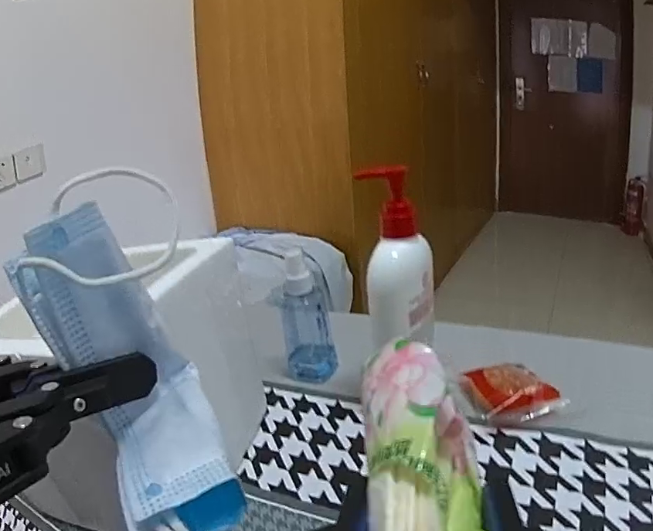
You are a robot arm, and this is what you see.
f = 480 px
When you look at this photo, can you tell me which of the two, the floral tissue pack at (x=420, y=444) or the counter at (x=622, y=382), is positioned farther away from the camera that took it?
the counter
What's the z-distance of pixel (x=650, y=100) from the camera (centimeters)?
280.7 centimeters
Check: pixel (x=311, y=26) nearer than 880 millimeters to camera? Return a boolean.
false
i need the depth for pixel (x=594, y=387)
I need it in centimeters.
36.8 centimeters
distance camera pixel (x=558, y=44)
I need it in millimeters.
3034 millimeters
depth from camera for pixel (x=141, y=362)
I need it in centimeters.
18.0 centimeters
